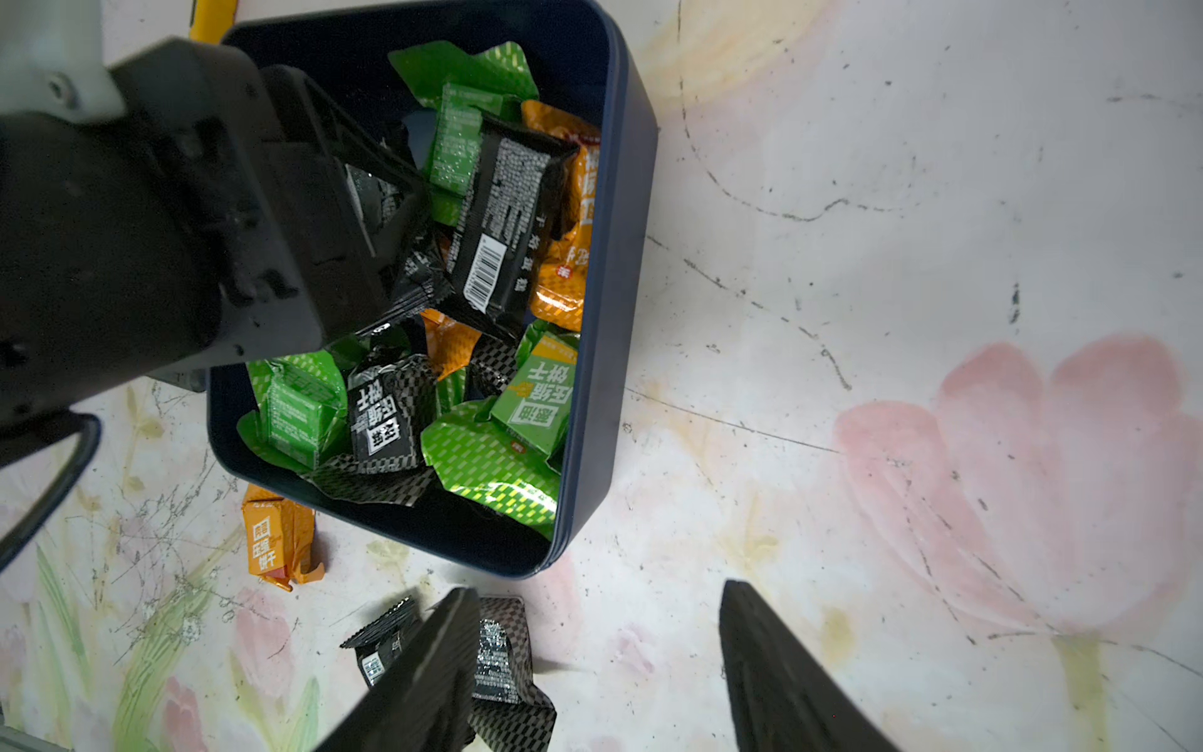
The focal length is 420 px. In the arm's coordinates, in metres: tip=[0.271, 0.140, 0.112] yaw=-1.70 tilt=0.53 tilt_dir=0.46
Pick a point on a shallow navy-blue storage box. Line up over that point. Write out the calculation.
Shallow navy-blue storage box: pixel (340, 45)
Spot straight below the gripper: (667, 483)
Offset right in the image ≈ -0.134 m
Offset up in the image ≈ 0.177 m
Image right, in the arm's axes = (cos(yaw), sin(yaw)) = (cos(-1.70), sin(-1.70)) = (-0.129, -0.992)
Image up, in the arm's axes = (-sin(yaw), cos(yaw)) = (0.992, -0.129)
Move = offset right * image right + offset up * image up = -0.134 * (-0.129, -0.992) + 0.177 * (0.992, -0.129) = (0.193, 0.110) m
Goal = tip + move = (0.271, 0.140) + (0.193, 0.110) = (0.464, 0.250) m
Length of the move = sqrt(0.193^2 + 0.110^2) = 0.222 m
Already lined up (within 0.02 m)? 0.222 >= 0.02, so no
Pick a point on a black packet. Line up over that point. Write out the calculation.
Black packet: pixel (515, 192)
Spot straight below the gripper: (667, 483)
Offset right in the image ≈ -0.051 m
Offset up in the image ≈ 0.111 m
Image right, in the arm's axes = (cos(yaw), sin(yaw)) = (cos(-1.70), sin(-1.70)) = (-0.129, -0.992)
Image up, in the arm's axes = (-sin(yaw), cos(yaw)) = (0.992, -0.129)
Move = offset right * image right + offset up * image up = -0.051 * (-0.129, -0.992) + 0.111 * (0.992, -0.129) = (0.117, 0.036) m
Goal = tip + move = (0.271, 0.140) + (0.117, 0.036) = (0.388, 0.176) m
Length of the move = sqrt(0.117^2 + 0.036^2) = 0.122 m
Already lined up (within 0.02 m)? 0.122 >= 0.02, so no
